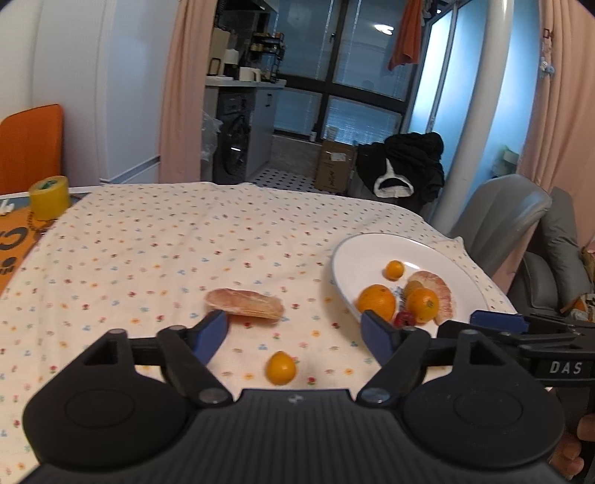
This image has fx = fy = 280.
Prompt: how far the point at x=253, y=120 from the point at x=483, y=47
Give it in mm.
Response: roughly 1716 millimeters

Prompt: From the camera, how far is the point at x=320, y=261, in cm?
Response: roughly 35 centimeters

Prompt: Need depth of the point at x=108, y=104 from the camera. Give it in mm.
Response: roughly 653 millimeters

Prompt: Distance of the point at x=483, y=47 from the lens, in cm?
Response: roughly 81 centimeters

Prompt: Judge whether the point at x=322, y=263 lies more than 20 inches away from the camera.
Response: no

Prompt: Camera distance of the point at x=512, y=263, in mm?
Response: roughly 1011 millimeters

